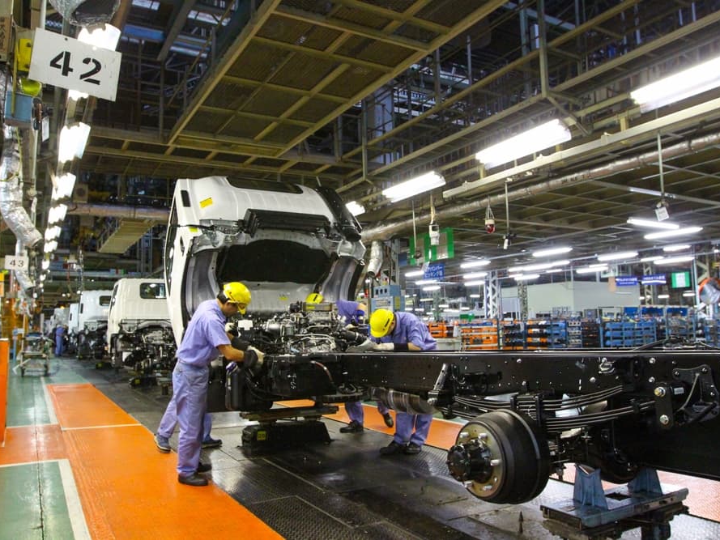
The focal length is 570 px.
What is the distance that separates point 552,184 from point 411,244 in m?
5.15

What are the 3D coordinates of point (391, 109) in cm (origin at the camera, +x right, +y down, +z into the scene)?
(60, -304, 1079)

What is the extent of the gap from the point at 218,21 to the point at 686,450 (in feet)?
25.9

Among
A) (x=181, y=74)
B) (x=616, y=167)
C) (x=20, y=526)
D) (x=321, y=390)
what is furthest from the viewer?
(x=181, y=74)

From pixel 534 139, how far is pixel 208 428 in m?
5.50

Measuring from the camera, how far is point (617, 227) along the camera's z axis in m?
17.2

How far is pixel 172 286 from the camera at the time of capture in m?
5.99

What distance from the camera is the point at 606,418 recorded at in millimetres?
2565

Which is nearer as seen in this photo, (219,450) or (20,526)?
(20,526)

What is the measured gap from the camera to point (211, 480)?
15.5 ft

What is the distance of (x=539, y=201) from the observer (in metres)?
13.9

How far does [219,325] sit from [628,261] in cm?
2174

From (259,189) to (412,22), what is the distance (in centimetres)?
240

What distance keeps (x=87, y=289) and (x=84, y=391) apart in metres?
24.6

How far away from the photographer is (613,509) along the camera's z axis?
2731mm

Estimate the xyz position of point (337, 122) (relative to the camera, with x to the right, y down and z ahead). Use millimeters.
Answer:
(-442, -2867, 11069)

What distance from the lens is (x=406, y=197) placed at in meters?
10.5

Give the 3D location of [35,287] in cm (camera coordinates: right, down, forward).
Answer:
(-1412, 77, 2470)

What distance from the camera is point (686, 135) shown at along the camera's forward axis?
894 centimetres

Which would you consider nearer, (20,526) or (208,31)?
(20,526)

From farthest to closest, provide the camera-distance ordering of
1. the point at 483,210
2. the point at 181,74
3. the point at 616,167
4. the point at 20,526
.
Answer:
1. the point at 483,210
2. the point at 181,74
3. the point at 616,167
4. the point at 20,526

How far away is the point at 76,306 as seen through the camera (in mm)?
21711

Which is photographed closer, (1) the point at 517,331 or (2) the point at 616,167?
(2) the point at 616,167
